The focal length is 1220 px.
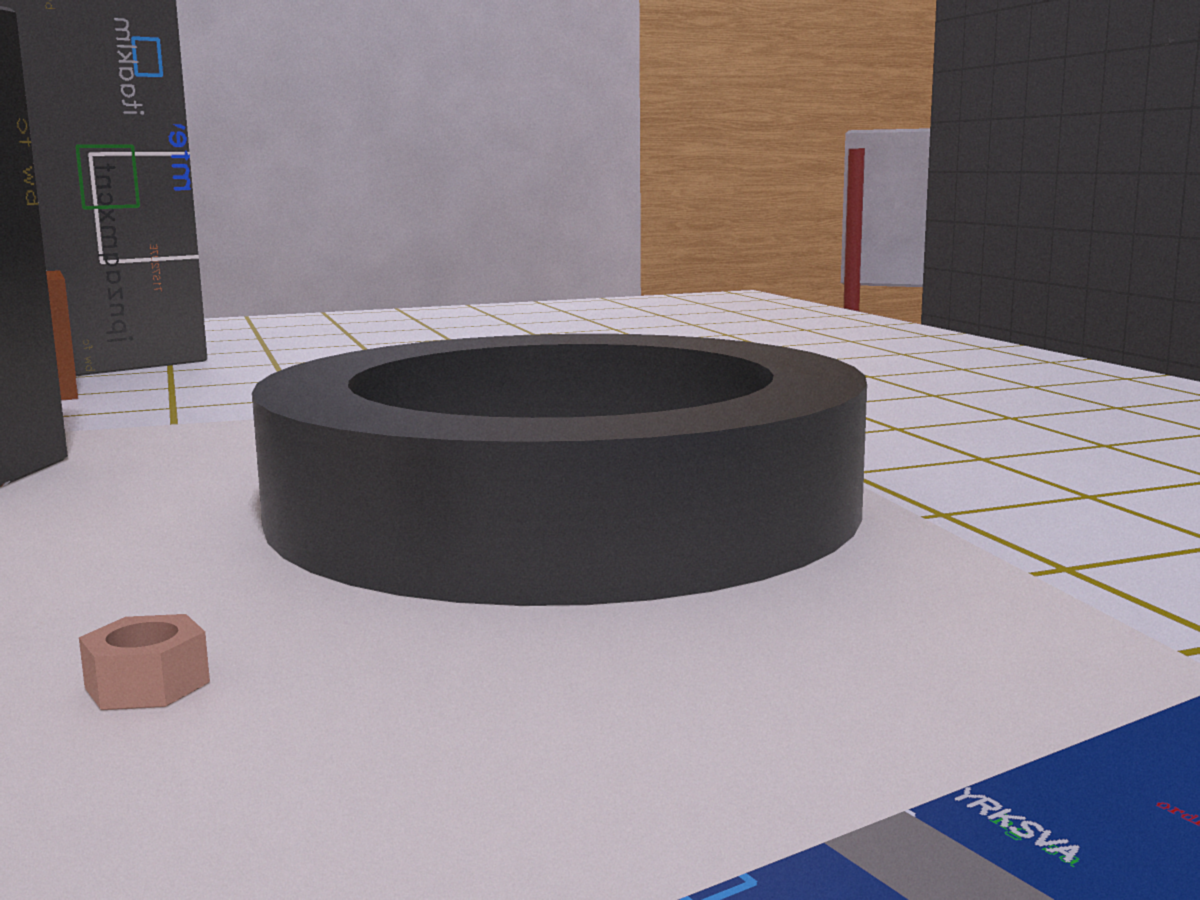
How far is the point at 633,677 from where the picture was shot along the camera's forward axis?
0.149 metres

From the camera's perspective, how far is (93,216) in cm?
37.7

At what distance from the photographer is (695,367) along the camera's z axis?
0.248 m

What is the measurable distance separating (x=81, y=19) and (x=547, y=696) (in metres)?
0.310

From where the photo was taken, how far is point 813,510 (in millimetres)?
188

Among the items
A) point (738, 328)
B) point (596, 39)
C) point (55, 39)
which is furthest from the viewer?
point (596, 39)

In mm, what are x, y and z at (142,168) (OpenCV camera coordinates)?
(-144, -89, 384)

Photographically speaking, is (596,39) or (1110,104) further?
(596,39)

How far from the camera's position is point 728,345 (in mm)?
252

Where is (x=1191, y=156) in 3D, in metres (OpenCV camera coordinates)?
(0.232, -0.115, 0.477)

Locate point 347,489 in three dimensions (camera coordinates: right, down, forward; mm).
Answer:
(-37, 6, 179)

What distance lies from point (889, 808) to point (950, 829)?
1.23 inches

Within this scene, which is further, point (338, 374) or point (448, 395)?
point (448, 395)

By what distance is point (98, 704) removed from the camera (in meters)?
0.142

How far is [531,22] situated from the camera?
726mm

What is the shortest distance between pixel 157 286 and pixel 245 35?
337 millimetres

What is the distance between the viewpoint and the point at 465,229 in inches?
29.09

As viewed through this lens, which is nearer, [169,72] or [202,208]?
[169,72]

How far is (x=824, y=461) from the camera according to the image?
0.189 meters

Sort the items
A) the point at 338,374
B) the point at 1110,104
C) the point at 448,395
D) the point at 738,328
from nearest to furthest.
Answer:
the point at 338,374 → the point at 448,395 → the point at 738,328 → the point at 1110,104

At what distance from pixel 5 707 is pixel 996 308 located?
53.5 centimetres

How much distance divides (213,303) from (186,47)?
0.459ft

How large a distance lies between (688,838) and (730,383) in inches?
5.40
